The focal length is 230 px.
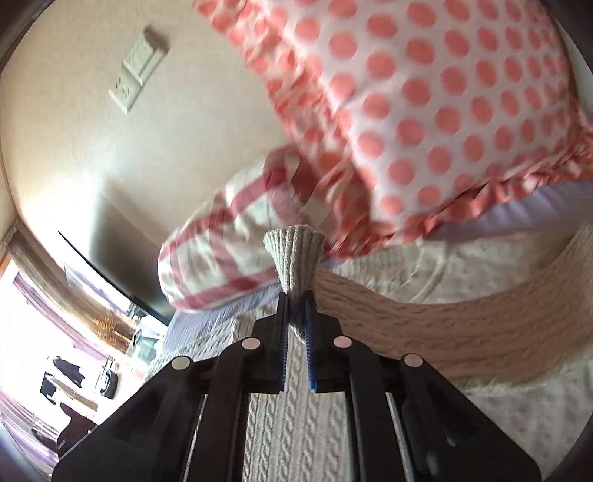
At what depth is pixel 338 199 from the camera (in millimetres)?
253

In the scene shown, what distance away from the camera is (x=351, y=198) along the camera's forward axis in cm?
25.8

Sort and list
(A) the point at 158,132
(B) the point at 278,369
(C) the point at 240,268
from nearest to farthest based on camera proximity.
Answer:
1. (B) the point at 278,369
2. (C) the point at 240,268
3. (A) the point at 158,132

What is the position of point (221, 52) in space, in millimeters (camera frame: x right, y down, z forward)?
(-114, -285, 245)

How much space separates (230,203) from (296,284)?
0.25 meters

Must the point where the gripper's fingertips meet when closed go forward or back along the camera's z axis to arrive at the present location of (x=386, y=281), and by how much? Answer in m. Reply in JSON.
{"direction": "forward", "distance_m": 0.112}

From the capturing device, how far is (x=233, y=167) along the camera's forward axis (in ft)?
1.31

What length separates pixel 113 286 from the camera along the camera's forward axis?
0.64 m

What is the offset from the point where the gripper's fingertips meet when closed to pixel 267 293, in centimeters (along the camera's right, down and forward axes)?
(-4.7, 4.7, 23.1)

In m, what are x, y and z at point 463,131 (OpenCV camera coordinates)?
(0.159, -0.105, 0.157)

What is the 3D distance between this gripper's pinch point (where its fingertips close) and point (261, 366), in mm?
60

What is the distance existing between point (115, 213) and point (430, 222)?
2.734 ft

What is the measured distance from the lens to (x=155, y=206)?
52.1 centimetres

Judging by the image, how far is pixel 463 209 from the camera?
22.1 cm

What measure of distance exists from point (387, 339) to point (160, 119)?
488 mm

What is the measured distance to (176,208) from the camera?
1.666 feet

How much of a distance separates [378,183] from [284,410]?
0.26m

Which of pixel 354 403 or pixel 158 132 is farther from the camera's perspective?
pixel 158 132

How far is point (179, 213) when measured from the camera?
518 millimetres

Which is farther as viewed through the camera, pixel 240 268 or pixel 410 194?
pixel 240 268

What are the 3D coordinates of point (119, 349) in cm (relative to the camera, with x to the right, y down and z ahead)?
(-216.7, 133.2, 193.1)

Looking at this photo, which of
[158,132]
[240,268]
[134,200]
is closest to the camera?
[240,268]

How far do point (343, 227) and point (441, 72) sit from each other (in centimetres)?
20.8

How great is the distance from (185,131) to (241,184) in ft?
0.59

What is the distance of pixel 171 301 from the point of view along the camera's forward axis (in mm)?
422

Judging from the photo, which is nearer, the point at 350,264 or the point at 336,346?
the point at 336,346

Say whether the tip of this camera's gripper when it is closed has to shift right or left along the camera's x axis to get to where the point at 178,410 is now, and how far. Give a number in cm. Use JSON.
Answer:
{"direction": "left", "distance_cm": 3.5}
